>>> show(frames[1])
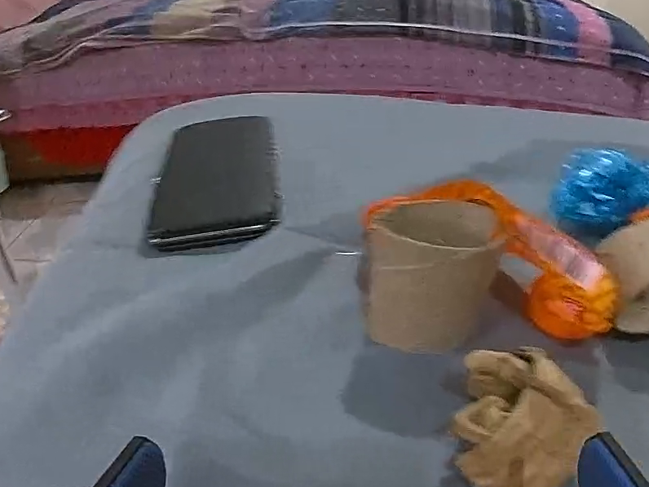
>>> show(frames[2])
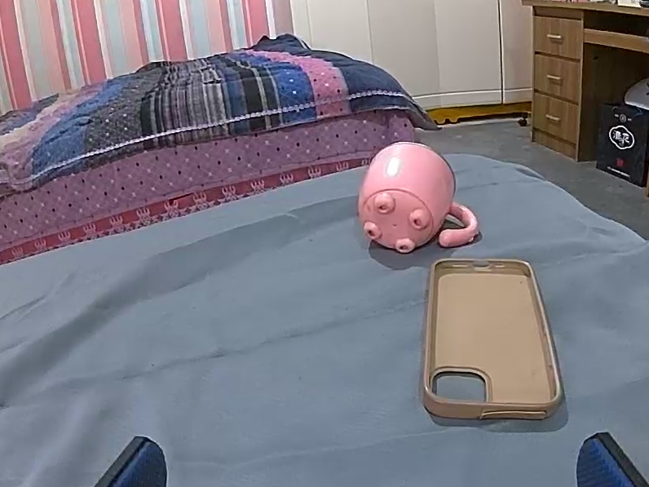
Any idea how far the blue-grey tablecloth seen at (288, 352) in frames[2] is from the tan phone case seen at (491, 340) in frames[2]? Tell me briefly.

Approximately 4.9 inches.

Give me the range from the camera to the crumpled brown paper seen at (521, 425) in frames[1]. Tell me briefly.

6.1 inches.

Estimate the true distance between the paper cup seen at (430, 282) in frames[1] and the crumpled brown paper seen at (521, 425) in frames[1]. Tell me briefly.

Looks like 2.7 inches.

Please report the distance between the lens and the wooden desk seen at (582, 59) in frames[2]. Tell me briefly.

73.2 inches or so.

